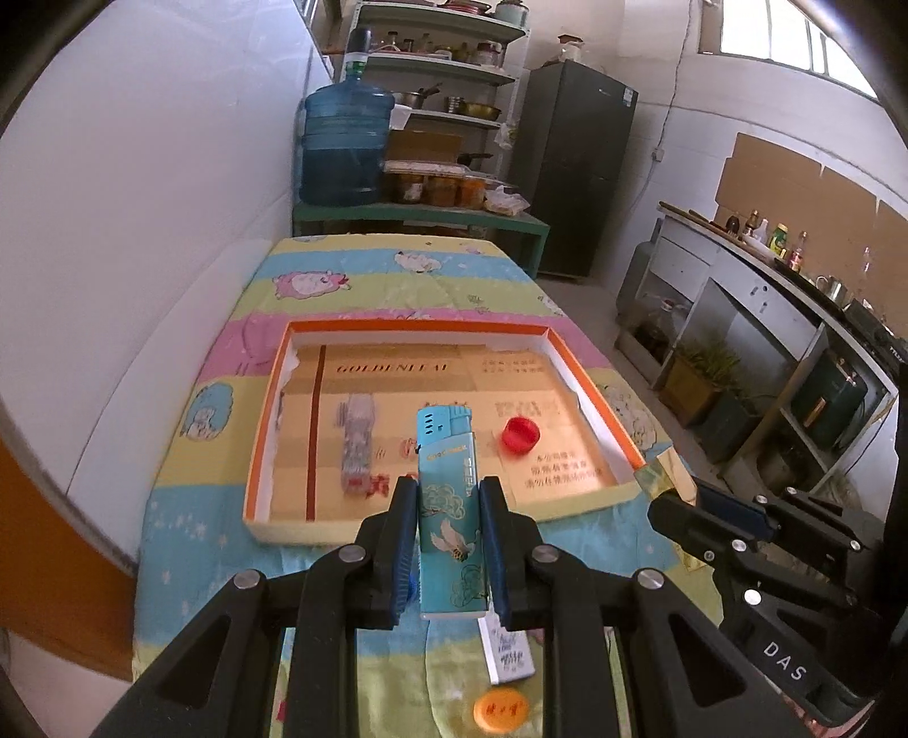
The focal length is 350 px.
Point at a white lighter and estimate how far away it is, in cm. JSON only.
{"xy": [506, 648], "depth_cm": 16.0}
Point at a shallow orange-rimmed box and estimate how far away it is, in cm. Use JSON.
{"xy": [261, 454], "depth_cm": 21.7}
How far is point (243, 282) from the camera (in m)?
0.458
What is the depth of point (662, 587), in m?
0.059
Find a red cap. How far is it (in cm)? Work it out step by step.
Location: (521, 437)
Edge pixels: (504, 428), (535, 443)
Size in pixels = sqrt((535 - 504)^2 + (443 - 428)^2) = 34 px
True size ≈ 3.0 cm
Depth = focal length * true size / size in pixels = 350 * 3.0 / 34 = 30.9 cm
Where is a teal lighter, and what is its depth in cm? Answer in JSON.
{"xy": [449, 499], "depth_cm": 11.8}
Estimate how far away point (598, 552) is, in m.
0.224
